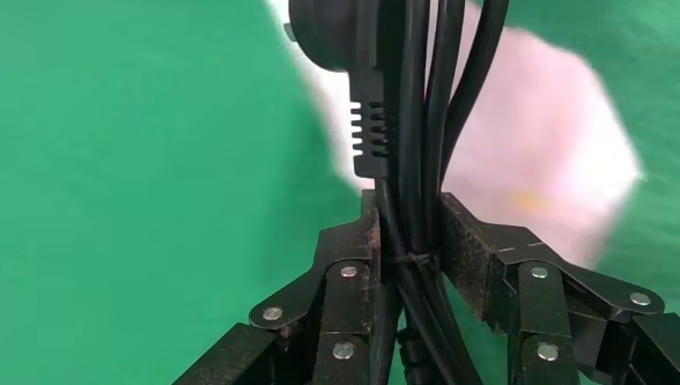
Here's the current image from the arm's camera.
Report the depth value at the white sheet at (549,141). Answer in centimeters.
17.5
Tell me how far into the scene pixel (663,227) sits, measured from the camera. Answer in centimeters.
16.5
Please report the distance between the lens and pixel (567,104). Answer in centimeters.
17.2
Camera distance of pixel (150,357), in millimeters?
244
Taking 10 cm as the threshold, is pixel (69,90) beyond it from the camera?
yes
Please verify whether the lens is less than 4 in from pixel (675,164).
no
